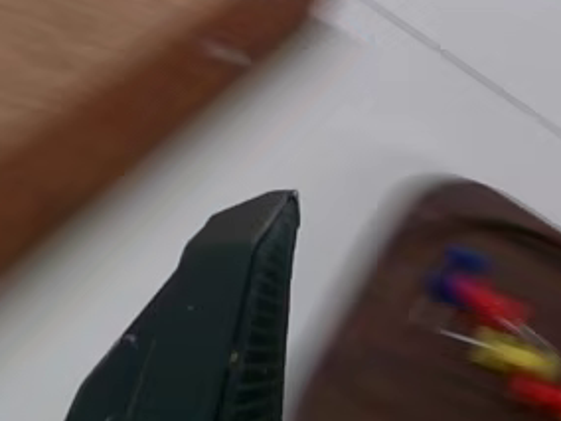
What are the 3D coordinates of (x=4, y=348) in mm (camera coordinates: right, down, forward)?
(-51, 25, 154)

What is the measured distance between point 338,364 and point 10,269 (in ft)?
0.228

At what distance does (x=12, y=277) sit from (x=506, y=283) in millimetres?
112

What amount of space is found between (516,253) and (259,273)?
0.435ft

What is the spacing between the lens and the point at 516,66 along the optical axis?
25.3 cm

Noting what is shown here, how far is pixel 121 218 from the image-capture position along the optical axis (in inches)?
6.91

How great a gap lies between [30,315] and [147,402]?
10.0 centimetres

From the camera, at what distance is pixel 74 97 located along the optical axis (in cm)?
18.0

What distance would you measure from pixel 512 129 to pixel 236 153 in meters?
0.092

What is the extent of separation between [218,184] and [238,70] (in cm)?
3.1

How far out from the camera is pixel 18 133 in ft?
0.562

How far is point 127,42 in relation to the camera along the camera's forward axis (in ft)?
0.634

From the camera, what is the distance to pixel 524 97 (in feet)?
0.803

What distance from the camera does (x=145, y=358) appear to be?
0.070 m

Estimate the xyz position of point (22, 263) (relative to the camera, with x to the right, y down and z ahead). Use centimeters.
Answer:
(-5.0, 1.0, 16.1)

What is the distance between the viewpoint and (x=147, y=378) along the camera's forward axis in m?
0.068

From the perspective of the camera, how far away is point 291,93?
211 millimetres

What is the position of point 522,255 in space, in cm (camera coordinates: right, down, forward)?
(6.2, 1.2, 19.5)
